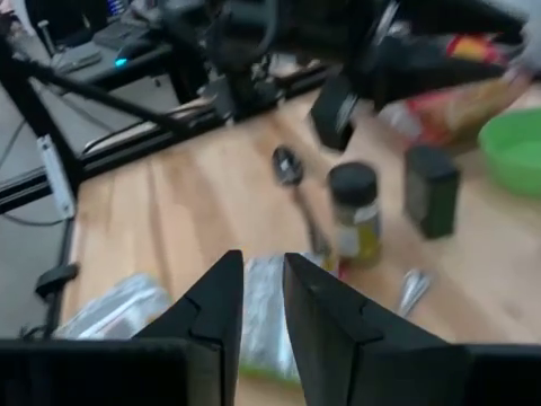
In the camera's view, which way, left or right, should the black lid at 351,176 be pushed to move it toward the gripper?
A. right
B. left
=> B. left
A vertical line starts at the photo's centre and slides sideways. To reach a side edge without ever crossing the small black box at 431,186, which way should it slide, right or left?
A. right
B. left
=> B. left
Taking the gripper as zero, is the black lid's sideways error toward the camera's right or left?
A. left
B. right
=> B. right
